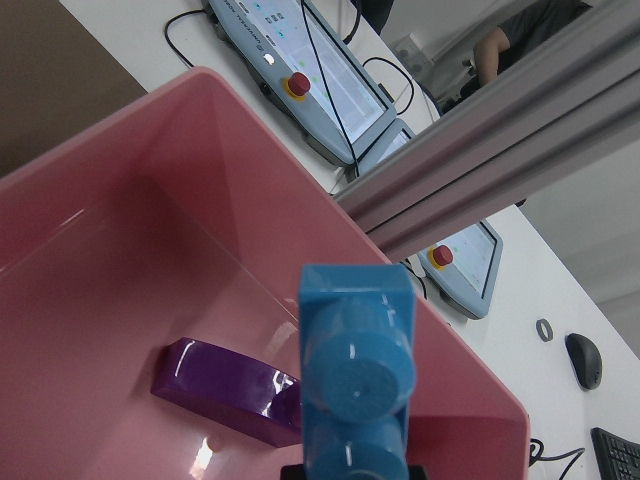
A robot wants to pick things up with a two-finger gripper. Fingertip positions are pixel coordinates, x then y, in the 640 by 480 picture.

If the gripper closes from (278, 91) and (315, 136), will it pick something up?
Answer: No

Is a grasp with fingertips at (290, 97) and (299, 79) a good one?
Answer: Yes

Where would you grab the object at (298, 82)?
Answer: [[277, 72], [312, 103]]

